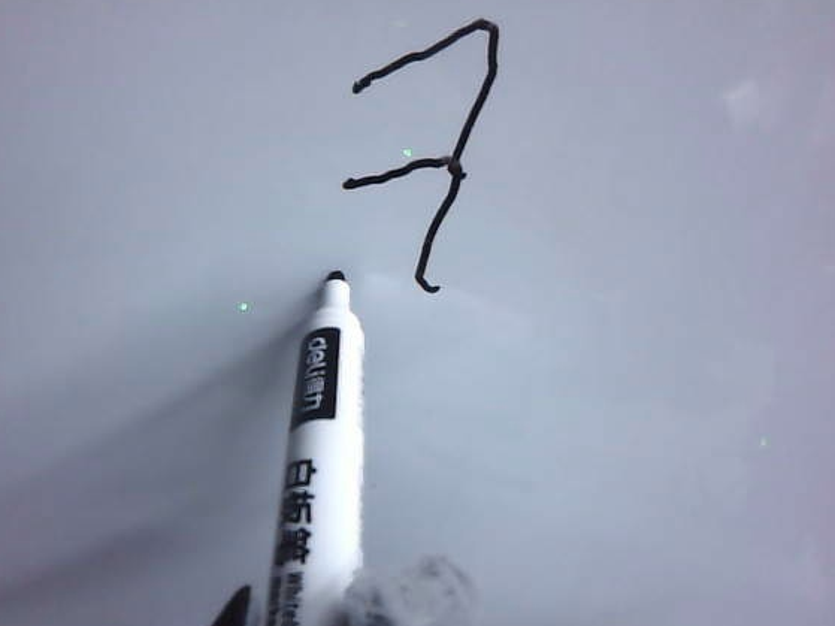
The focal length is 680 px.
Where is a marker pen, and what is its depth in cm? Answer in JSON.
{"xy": [315, 558], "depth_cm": 10.1}
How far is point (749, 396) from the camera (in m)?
0.15
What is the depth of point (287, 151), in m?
0.17
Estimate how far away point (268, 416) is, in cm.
19.1
